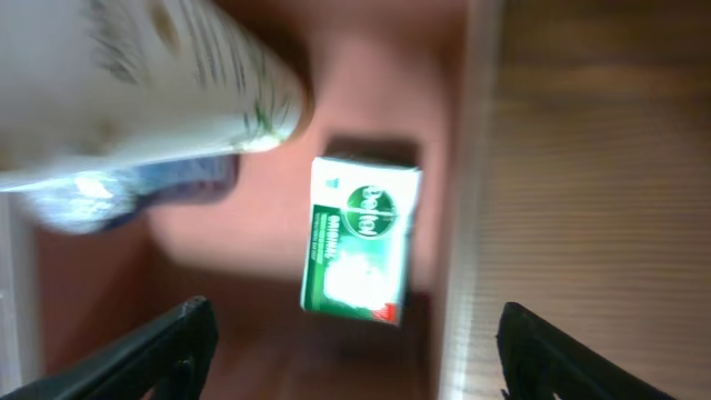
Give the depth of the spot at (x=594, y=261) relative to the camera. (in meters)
About 0.210 m.
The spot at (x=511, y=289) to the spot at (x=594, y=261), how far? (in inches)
About 2.0 in.
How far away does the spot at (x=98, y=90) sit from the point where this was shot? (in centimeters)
About 8.4 cm.
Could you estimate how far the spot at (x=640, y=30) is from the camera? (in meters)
About 0.193 m.
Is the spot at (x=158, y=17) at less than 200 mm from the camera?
Yes.
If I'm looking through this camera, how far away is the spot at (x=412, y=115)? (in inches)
About 8.5 in.
